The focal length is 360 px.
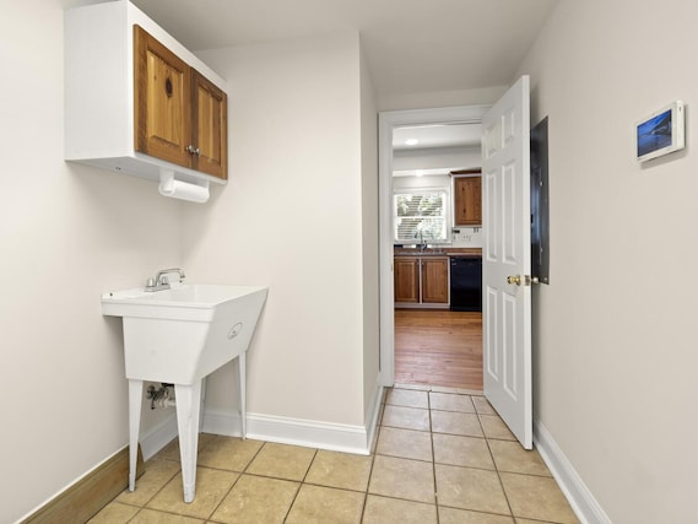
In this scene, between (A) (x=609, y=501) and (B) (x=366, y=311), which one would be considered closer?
(A) (x=609, y=501)

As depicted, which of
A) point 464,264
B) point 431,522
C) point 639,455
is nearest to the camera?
point 639,455

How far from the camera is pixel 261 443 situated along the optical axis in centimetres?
210

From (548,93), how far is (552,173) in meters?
0.44

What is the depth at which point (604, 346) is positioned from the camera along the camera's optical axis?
56.6 inches

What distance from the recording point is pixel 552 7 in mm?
1862

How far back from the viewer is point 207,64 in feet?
7.09

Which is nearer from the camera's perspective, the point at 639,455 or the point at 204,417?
the point at 639,455

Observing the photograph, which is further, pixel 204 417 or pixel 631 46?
pixel 204 417

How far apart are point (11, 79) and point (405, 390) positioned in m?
2.87

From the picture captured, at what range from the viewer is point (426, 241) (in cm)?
681

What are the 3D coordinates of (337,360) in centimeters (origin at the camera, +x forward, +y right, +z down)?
(206, -7, 56)

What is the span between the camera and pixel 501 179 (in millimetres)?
2403

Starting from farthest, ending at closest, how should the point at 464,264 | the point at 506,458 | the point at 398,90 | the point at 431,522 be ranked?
the point at 464,264
the point at 398,90
the point at 506,458
the point at 431,522

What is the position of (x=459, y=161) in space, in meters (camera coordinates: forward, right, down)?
(5.82, 1.74, -1.59)

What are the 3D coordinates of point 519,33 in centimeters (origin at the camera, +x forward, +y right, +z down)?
(209, 96, -129)

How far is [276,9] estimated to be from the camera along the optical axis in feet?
5.86

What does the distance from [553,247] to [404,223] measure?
5.05 meters

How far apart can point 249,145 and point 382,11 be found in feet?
3.23

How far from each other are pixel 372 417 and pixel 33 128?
7.23 ft

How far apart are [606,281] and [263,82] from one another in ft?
6.42

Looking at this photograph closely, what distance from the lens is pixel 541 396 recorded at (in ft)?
6.90

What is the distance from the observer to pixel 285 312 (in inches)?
82.7
